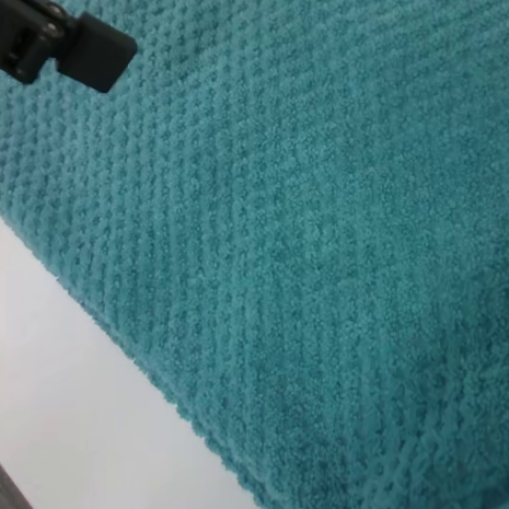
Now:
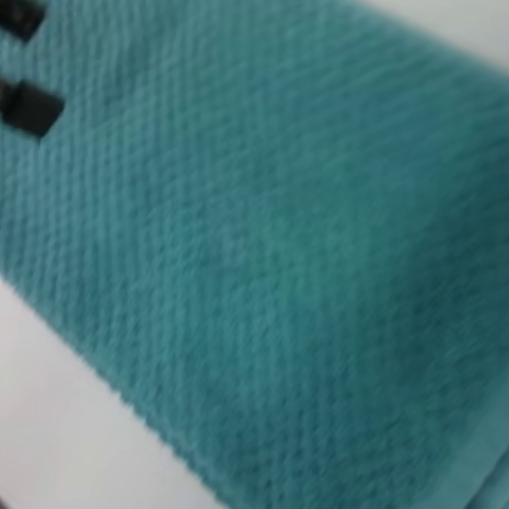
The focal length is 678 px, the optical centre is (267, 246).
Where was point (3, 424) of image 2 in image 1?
[39, 431]
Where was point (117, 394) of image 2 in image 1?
[174, 406]
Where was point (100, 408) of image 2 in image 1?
[149, 422]
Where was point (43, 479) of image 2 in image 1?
[81, 499]
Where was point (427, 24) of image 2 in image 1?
out of view
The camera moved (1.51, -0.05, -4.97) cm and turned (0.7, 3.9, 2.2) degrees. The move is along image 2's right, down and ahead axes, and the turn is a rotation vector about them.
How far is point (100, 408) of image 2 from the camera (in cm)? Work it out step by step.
In image 1: (149, 422)
Lens distortion: small
Without the rotation = (149, 422) rotated by (-0.7, -3.9, -2.2) degrees = (108, 439)
Shift in y = 439 - 408 = 31 px
Pixels from centre = 439 - 246 = 193 px
Depth = (focal length * move down - pixels from centre * move ahead) / shift = (678 * (-0.05) - 193 * (-4.97)) / 31 = (-33.9 - (-959.21)) / 31 = 925.31 / 31 = 29.8 cm
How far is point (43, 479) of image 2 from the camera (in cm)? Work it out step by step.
In image 1: (81, 499)
Lens distortion: small
Without the rotation = (81, 499) rotated by (-0.7, -3.9, -2.2) degrees = (40, 522)
Shift in y = 522 - 479 = 43 px
Pixels from centre = 522 - 246 = 276 px
Depth = (focal length * move down - pixels from centre * move ahead) / shift = (678 * (-0.05) - 276 * (-4.97)) / 43 = (-33.9 - (-1371.72)) / 43 = 1337.82 / 43 = 31.1 cm
